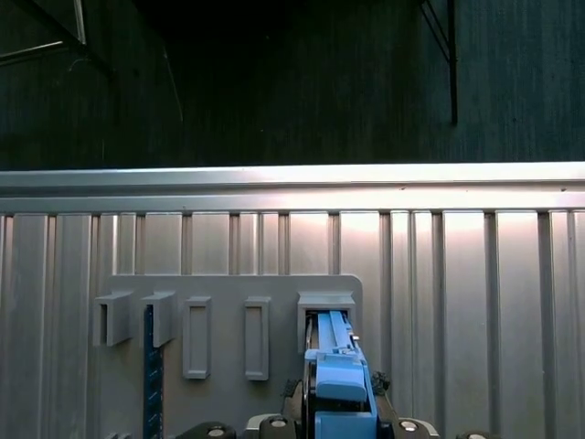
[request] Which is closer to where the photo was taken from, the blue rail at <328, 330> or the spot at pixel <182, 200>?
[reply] blue rail at <328, 330>
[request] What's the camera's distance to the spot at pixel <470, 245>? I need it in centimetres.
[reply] 27
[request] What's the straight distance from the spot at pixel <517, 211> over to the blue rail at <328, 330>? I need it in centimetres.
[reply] 18
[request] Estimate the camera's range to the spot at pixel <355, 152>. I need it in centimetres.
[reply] 105
